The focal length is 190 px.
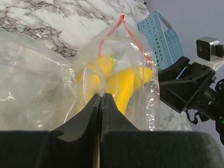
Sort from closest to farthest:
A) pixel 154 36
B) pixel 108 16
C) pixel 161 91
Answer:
1. pixel 161 91
2. pixel 108 16
3. pixel 154 36

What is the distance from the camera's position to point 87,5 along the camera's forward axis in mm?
439

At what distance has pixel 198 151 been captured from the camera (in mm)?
32

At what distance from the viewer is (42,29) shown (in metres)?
0.300

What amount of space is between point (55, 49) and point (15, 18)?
0.074 meters

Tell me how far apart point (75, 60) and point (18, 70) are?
10.9 cm

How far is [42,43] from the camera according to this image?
290 millimetres

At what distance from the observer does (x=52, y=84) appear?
26.9 cm

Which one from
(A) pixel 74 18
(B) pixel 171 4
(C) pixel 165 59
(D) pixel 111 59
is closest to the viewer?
(D) pixel 111 59

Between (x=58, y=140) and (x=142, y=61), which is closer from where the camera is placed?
(x=58, y=140)

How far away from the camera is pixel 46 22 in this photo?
1.032 feet

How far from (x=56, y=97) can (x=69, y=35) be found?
0.457 ft

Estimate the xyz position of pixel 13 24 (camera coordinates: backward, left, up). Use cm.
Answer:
(-25.9, 13.9, 8.3)

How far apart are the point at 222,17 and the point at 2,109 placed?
2.706 feet

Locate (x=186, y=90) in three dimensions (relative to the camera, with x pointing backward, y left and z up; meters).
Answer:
(-0.351, -0.138, -0.012)

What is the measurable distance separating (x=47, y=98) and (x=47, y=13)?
0.159 meters

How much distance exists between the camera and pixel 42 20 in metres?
0.307

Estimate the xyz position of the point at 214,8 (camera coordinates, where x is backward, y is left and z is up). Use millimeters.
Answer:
(-756, -418, 305)

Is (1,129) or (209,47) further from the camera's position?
(209,47)

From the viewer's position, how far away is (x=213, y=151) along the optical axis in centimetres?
3.2

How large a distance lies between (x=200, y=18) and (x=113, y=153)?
89.0 centimetres

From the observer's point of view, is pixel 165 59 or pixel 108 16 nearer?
pixel 108 16

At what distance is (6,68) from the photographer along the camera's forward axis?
23.1cm
